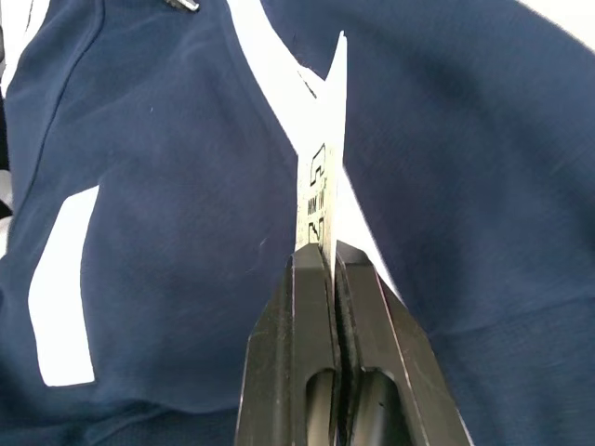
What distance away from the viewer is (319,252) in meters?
0.09

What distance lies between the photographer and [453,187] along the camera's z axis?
111 mm

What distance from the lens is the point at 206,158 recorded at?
148 mm

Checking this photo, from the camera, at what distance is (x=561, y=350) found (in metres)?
0.09

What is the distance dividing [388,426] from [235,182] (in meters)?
0.10

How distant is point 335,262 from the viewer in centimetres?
7.8

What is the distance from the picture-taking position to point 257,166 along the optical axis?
0.458ft

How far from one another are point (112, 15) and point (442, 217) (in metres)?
0.22

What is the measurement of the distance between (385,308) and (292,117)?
93 mm

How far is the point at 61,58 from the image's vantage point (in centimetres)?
22.3

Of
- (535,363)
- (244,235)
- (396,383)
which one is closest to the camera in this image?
(396,383)

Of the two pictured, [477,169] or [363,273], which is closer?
[363,273]

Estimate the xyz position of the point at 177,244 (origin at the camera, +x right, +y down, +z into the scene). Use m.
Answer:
(-0.043, 0.008, 0.138)

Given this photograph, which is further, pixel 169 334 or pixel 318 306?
pixel 169 334

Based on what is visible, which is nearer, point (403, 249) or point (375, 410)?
point (375, 410)

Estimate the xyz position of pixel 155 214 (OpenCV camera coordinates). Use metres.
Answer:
(-0.054, -0.003, 0.146)

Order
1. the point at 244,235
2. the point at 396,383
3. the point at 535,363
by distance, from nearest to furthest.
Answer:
the point at 396,383 → the point at 535,363 → the point at 244,235

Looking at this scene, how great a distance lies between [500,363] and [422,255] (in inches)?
1.38

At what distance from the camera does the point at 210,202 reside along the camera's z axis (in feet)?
0.46

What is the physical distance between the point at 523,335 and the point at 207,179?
0.381ft

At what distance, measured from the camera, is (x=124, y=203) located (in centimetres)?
15.5

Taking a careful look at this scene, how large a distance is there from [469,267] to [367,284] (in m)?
0.05

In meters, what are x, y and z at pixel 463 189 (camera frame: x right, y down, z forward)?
(0.051, -0.010, 0.110)
